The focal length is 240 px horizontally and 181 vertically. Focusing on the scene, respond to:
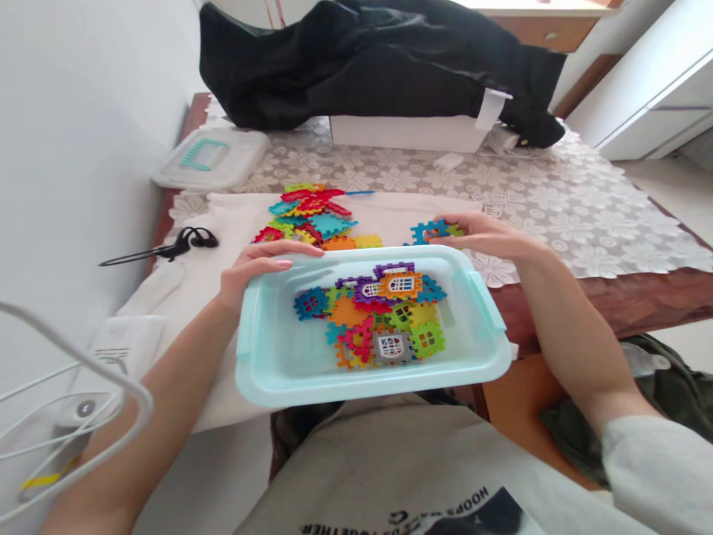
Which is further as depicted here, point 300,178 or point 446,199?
point 300,178

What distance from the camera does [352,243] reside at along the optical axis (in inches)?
14.81

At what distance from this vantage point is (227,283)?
0.794 feet

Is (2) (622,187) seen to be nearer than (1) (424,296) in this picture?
No

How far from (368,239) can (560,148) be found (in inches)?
24.50

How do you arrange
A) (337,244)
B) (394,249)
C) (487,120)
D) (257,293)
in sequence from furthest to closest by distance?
(487,120) → (337,244) → (394,249) → (257,293)

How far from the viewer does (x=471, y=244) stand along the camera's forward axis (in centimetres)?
29.1

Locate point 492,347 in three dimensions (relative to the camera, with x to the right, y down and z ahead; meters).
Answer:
(0.126, 0.098, 0.213)

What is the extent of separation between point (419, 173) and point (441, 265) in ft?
1.150

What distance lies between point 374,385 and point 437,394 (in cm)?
42.4

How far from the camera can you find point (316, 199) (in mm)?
406

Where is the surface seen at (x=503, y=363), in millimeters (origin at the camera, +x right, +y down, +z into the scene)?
(127, 110, 199)

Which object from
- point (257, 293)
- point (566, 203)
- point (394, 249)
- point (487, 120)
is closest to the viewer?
point (257, 293)

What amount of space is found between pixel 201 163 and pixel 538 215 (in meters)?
0.703

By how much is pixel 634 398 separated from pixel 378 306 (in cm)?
31.9

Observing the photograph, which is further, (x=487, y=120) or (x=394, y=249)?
(x=487, y=120)

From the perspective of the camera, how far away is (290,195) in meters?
0.417

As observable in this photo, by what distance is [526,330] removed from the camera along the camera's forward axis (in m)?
0.345

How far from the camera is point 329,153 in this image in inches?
21.11

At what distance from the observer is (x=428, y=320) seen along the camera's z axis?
32.5 centimetres

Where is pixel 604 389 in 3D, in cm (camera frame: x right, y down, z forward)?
(29.2, 18.9, 26.5)

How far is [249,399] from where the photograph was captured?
19.4 centimetres

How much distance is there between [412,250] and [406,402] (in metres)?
0.414
